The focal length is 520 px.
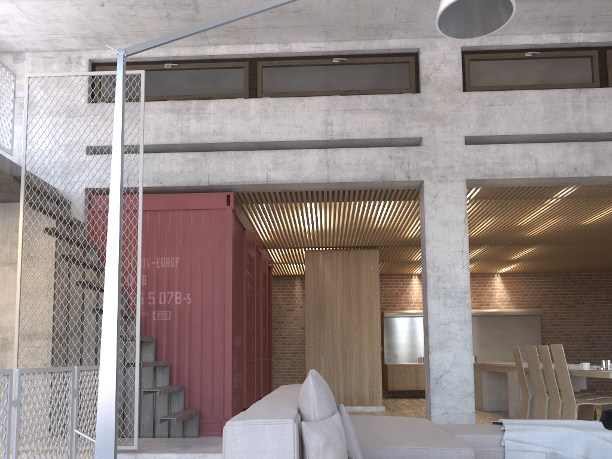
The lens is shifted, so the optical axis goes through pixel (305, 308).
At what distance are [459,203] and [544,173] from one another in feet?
3.67

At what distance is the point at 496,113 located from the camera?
21.6 feet

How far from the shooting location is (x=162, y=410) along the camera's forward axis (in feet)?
21.1

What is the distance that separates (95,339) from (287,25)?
4547 mm

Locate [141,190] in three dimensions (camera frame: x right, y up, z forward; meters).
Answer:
(-1.77, 1.27, 5.66)

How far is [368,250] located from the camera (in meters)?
10.5

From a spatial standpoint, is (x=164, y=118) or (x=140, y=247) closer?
(x=140, y=247)

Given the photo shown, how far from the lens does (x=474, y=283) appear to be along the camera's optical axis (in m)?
14.3

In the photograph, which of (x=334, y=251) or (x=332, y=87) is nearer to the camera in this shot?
(x=332, y=87)

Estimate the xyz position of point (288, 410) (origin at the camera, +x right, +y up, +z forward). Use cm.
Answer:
(-9, -54, 276)

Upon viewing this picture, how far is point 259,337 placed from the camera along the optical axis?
952 centimetres

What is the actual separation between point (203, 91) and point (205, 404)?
4068 millimetres

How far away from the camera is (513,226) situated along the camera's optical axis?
8.96 m

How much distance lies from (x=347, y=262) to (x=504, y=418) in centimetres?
406

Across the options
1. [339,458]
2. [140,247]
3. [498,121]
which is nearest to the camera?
[339,458]

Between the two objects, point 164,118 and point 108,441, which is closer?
point 108,441

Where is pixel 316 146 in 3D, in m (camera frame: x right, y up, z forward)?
(0.14, 2.12, 6.87)

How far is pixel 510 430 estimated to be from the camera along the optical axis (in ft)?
13.8

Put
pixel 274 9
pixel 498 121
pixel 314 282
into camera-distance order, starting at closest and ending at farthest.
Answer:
pixel 274 9 → pixel 498 121 → pixel 314 282

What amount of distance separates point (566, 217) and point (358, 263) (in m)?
3.77

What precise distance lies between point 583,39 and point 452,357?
4358 millimetres

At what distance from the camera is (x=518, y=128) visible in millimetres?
6562

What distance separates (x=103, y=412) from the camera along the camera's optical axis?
2621mm
